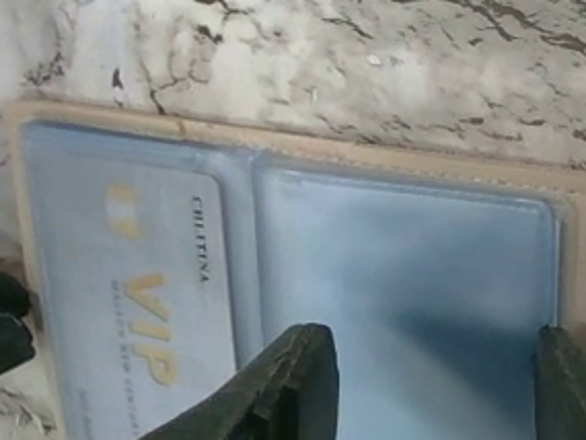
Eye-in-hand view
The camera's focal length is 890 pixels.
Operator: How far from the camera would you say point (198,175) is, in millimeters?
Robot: I'd estimate 188 millimeters.
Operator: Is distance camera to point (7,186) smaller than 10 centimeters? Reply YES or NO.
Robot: NO
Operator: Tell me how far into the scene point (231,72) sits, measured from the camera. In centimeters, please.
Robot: Its depth is about 18.2 centimeters.
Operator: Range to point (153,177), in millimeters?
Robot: It's roughly 197 millimeters from the lens.
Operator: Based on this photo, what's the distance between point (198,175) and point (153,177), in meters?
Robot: About 0.014 meters, straight-line.
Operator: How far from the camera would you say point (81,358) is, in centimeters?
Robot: The camera is 23.0 centimeters from point (81,358).
